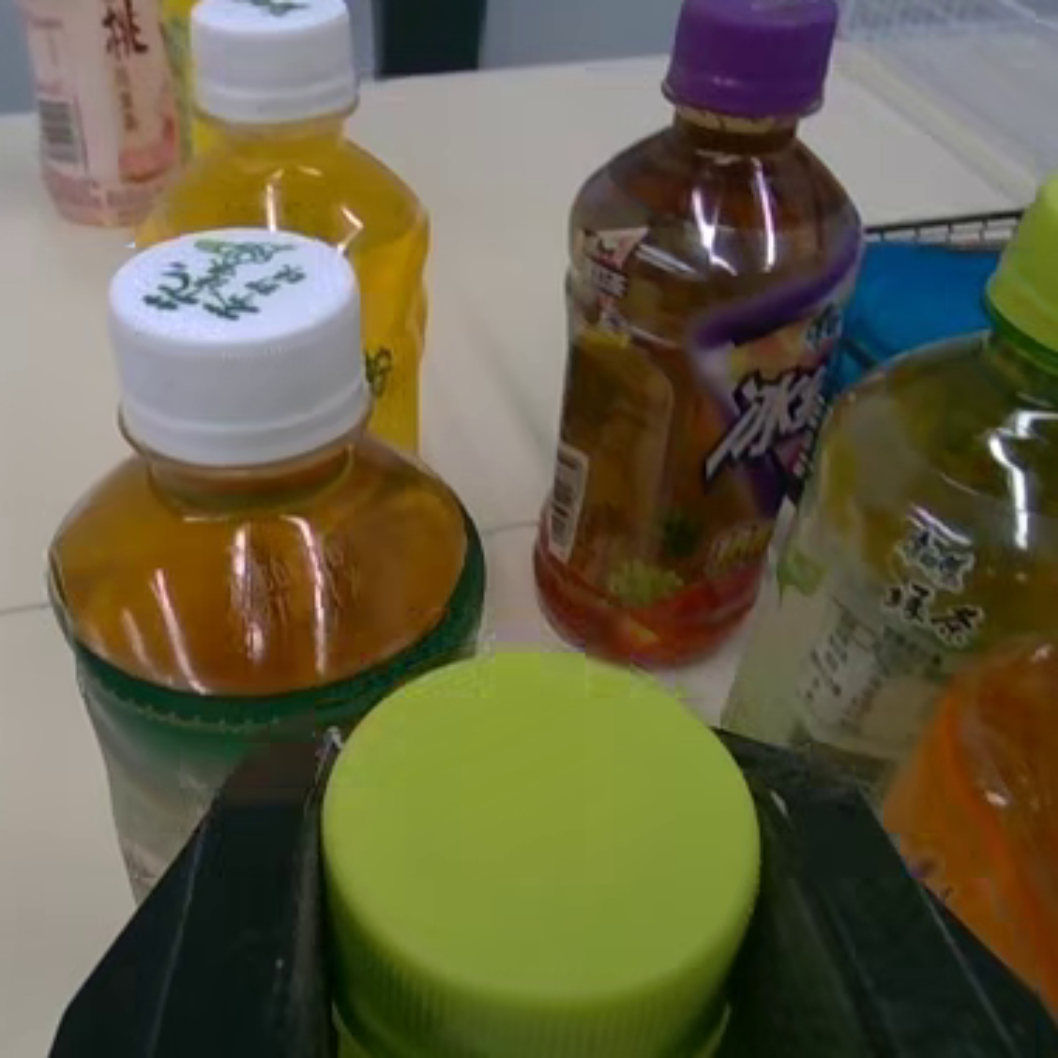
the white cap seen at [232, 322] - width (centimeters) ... 2.8
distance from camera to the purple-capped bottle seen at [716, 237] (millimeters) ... 220
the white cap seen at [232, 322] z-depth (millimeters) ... 125
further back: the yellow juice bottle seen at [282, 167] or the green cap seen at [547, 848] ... yellow juice bottle
